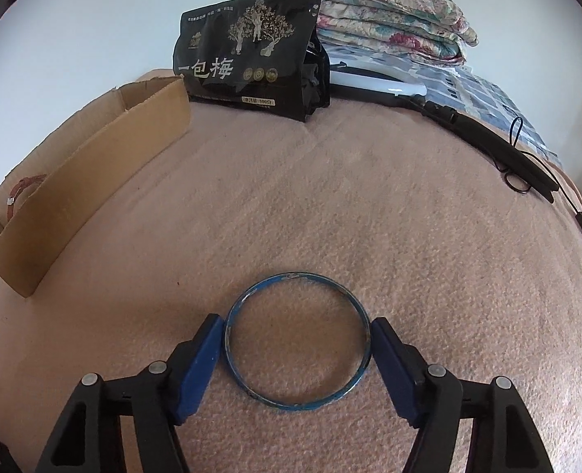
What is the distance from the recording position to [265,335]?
11.2 cm

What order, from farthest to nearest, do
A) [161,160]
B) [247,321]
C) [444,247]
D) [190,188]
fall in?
1. [161,160]
2. [190,188]
3. [444,247]
4. [247,321]

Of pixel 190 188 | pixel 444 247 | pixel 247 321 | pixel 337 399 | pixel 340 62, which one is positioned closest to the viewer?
pixel 337 399

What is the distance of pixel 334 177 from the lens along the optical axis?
0.615ft

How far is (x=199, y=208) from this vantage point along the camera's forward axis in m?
0.168

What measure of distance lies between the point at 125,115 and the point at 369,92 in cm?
28.1

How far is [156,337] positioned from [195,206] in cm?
9.4

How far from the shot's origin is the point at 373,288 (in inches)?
5.00

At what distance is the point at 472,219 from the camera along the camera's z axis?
0.160 meters

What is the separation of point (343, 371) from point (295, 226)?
89mm

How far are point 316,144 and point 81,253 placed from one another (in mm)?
221

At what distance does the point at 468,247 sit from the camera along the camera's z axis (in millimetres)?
143

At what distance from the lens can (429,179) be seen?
0.190 metres

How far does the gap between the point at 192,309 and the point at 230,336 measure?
26 mm

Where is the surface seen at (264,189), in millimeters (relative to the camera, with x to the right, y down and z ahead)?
(-19, -34, 179)

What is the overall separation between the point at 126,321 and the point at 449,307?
182 mm

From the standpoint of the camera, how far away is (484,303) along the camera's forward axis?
116 millimetres

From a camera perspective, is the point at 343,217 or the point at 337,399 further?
the point at 343,217

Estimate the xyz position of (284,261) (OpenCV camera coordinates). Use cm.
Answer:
(-0.4, 1.4, 13.9)

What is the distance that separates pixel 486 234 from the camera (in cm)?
15.1

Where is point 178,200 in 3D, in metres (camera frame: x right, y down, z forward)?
(-0.084, -0.027, 0.174)

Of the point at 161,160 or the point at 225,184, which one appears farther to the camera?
the point at 161,160

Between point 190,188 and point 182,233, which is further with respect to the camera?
point 190,188
